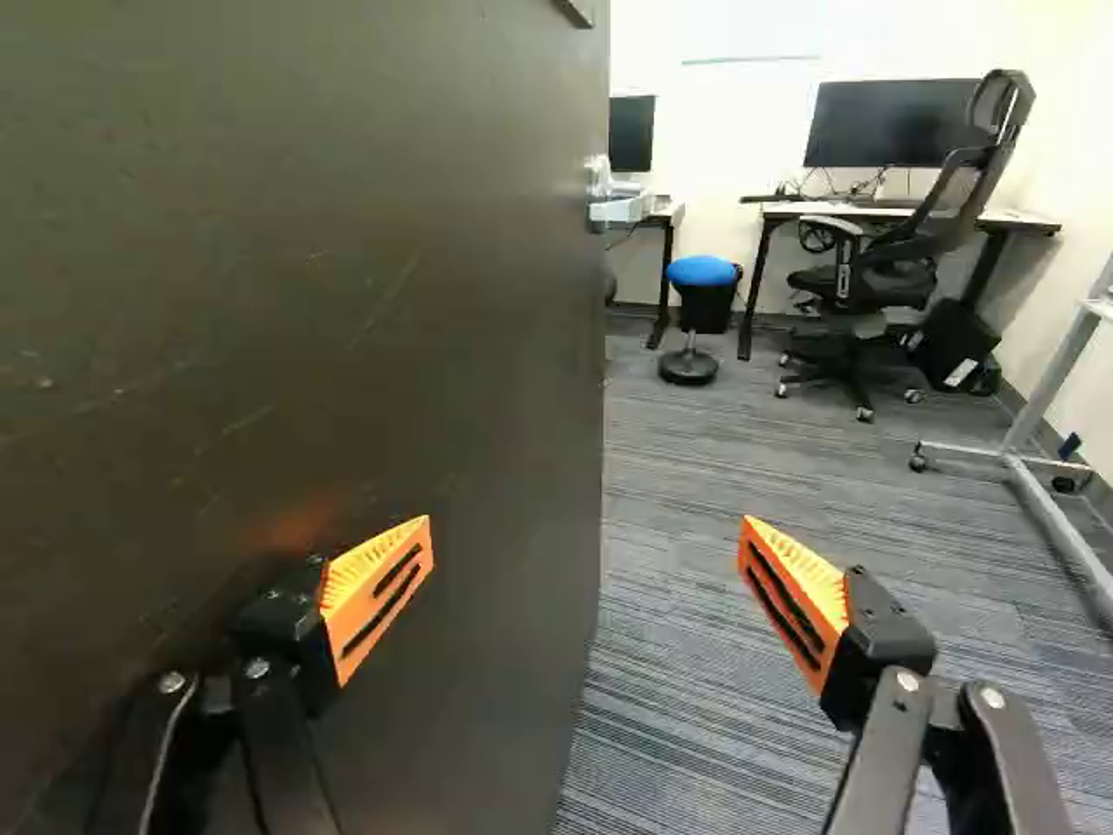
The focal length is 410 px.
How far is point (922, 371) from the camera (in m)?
2.24
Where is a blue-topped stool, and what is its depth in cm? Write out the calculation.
Position in the image: (705, 279)
Edge pixels: (695, 385), (705, 257)
Apparent span = sqrt((705 - 695)^2 + (385 - 257)^2) = 128 px
Physical span: about 60.8 cm
Distance = focal length * physical span / apparent span = 410 * 60.8 / 128 = 194.8 cm
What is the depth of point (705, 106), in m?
2.31
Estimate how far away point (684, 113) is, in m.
2.37
